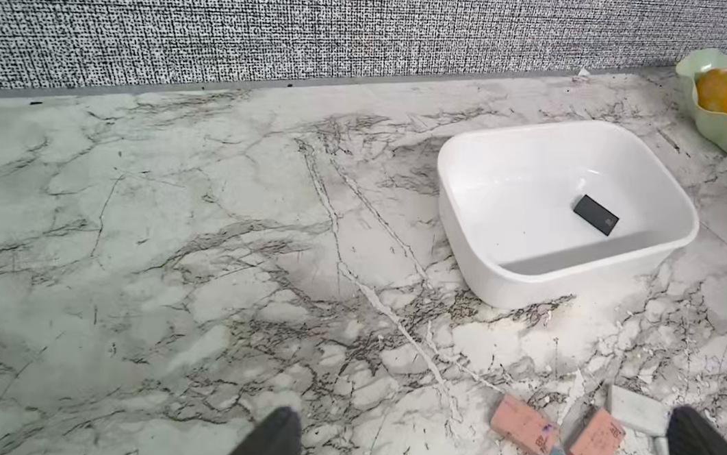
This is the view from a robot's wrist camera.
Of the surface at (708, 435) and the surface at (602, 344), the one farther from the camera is the surface at (602, 344).
